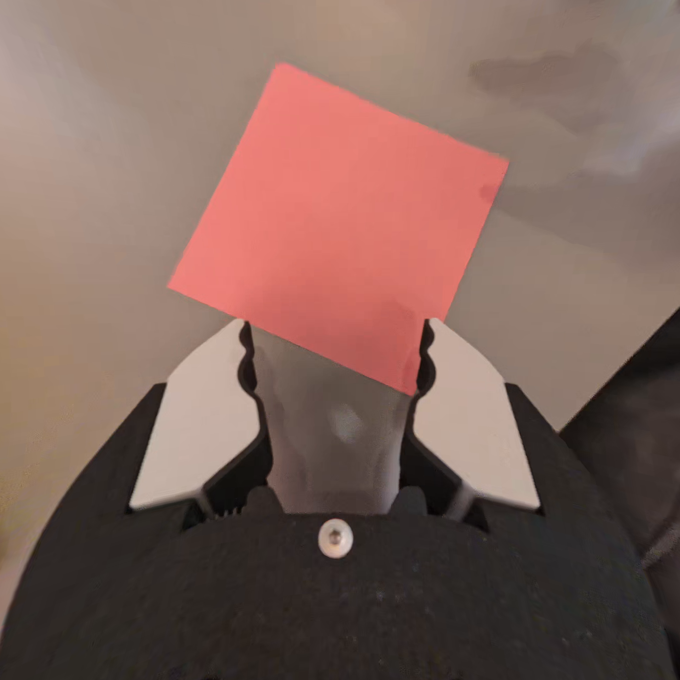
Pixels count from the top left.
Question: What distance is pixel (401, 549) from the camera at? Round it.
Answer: The depth is 5 cm.

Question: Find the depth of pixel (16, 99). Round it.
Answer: It's about 17 cm away.

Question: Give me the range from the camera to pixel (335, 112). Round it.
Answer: Somewhere near 17 cm.

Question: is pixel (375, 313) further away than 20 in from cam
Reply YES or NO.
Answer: NO

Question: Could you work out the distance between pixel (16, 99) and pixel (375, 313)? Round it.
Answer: Approximately 25 cm.

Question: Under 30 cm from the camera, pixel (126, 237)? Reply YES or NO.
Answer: YES

